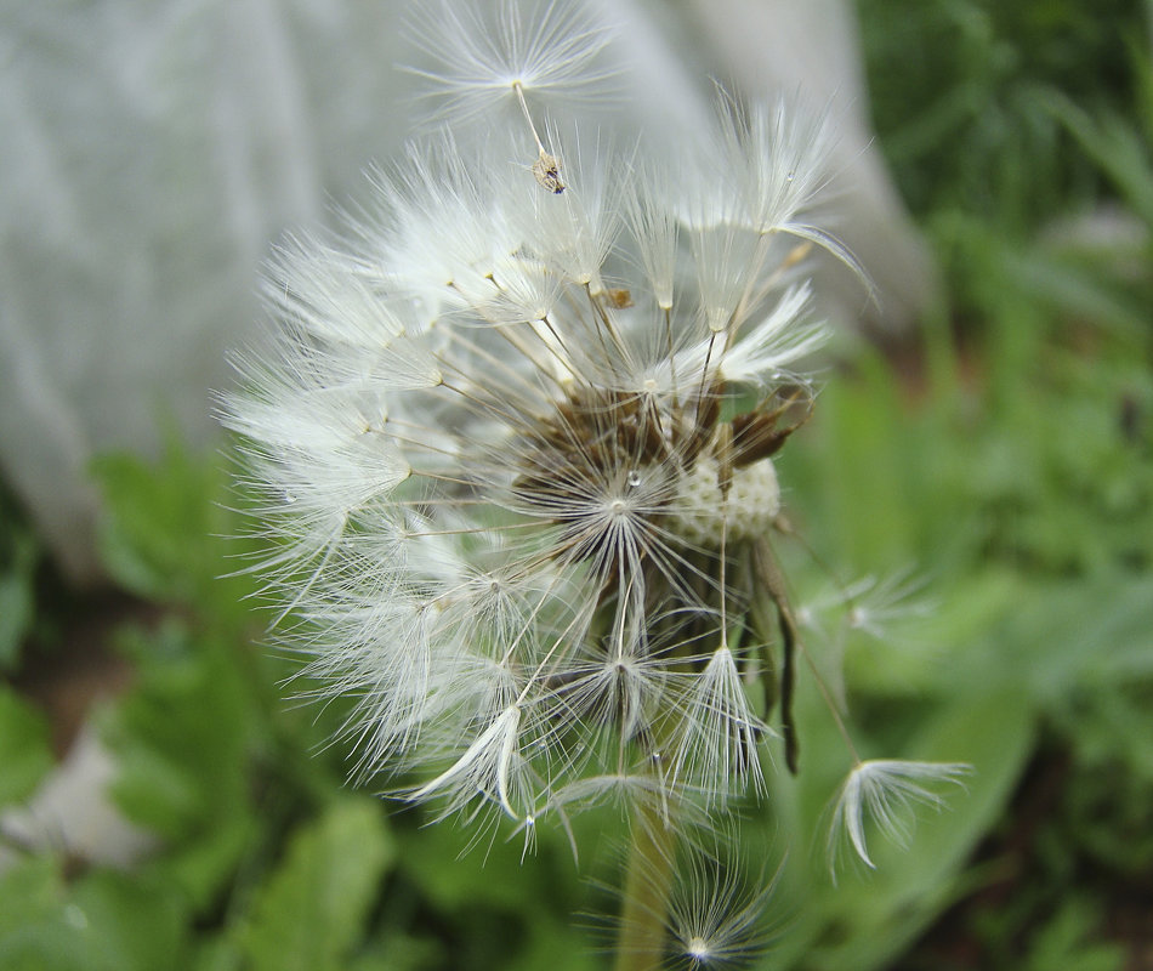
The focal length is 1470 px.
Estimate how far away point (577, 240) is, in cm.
8.7
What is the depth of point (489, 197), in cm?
9.1
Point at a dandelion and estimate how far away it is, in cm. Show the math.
Position in the image: (528, 478)
Edge pixels: (489, 153), (567, 799)
Span in pixels = sqrt((567 - 489)**2 + (799 - 153)**2) = 651 px
Actual span ~ 3.9 cm
Distance from the camera = focal length * actual span / span in pixels = 1470 * 3.9 / 651 = 8.8 cm
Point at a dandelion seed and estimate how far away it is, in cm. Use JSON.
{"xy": [887, 800], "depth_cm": 9.1}
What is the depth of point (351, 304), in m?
0.089
